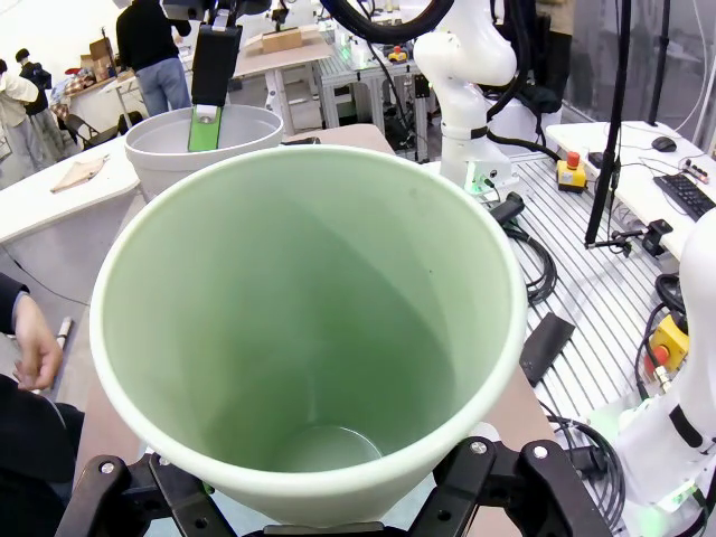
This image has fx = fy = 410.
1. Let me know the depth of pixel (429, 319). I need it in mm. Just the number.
120
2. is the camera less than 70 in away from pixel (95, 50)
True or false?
false
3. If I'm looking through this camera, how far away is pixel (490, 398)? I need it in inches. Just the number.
2.5
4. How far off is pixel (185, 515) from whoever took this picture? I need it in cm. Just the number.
7.8
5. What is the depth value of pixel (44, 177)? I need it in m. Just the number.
1.336
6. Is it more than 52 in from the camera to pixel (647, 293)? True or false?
false
